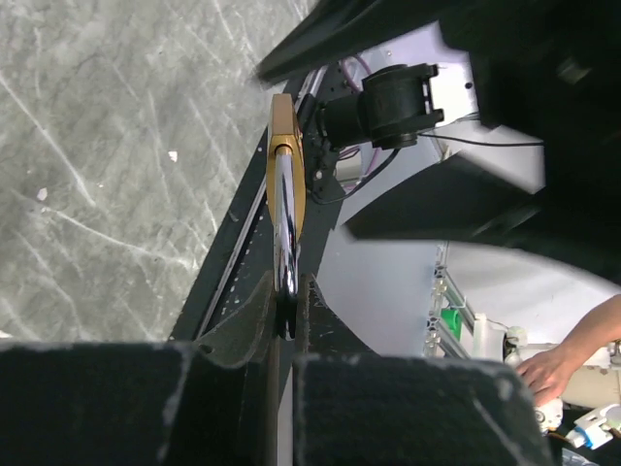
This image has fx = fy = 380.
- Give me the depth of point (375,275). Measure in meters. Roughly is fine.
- The distance between the lens and point (375,275) is 0.60 meters.
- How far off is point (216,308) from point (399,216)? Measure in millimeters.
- Taking depth into account, point (399,216) and point (216,308) are 228 millimeters apart.
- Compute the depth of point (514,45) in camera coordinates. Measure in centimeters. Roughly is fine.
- Point (514,45) appears at a camera distance of 14 centimeters.
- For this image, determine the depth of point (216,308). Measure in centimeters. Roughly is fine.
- From where the picture was taken, point (216,308) is about 36 centimeters away.
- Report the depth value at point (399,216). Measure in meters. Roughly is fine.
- Point (399,216) lies at roughly 0.19 meters from the camera.
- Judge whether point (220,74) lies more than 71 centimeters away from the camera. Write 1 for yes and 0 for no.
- 0
